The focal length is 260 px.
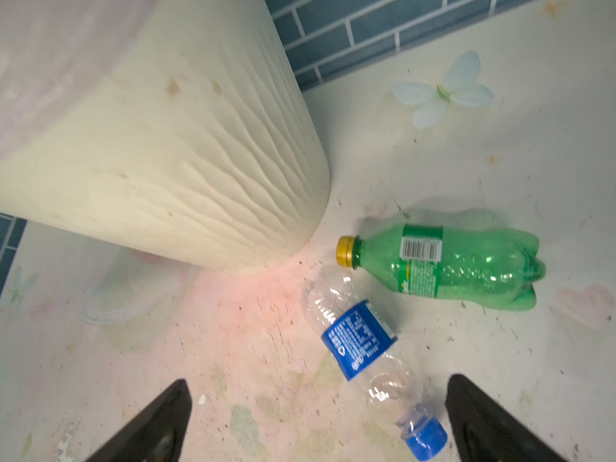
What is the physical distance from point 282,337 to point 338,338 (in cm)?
10.1

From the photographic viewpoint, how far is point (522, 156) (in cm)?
26.5

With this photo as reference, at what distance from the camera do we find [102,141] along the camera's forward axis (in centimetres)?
12.7

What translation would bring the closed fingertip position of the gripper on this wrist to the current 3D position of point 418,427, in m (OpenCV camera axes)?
(0.076, 0.075, 0.083)

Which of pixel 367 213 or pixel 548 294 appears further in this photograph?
pixel 367 213

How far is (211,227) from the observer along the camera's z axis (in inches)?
8.30

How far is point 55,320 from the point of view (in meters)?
0.469

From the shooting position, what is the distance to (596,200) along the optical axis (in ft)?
0.747

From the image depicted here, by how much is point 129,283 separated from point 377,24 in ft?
1.730

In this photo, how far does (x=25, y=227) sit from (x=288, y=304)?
758mm

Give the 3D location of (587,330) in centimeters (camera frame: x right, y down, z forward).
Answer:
(22.6, 7.5, 20.0)

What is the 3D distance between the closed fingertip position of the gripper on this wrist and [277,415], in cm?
22.0

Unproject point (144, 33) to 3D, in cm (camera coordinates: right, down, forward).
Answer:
(-6.9, -7.8, 11.6)

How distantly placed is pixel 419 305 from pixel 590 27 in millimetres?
345

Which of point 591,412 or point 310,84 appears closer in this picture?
point 591,412

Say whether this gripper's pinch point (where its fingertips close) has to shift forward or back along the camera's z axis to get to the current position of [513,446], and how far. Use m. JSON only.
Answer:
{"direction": "back", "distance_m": 0.036}

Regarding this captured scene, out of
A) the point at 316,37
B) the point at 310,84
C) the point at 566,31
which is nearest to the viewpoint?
the point at 566,31

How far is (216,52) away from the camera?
0.145 m

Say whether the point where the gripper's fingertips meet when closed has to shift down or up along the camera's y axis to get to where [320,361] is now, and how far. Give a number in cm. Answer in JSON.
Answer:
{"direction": "down", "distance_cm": 7.6}

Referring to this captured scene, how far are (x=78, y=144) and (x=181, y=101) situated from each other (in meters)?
0.049

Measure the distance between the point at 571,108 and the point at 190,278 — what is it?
1.602 feet

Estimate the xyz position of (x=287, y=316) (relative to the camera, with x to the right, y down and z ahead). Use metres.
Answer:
(-0.024, 0.094, 0.302)

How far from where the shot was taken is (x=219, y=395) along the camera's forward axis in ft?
0.987

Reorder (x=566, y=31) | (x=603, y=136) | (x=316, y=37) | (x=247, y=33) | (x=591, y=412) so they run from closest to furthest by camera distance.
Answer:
(x=247, y=33) → (x=591, y=412) → (x=603, y=136) → (x=566, y=31) → (x=316, y=37)

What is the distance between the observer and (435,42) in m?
0.357

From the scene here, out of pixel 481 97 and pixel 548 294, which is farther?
pixel 481 97

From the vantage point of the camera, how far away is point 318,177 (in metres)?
0.296
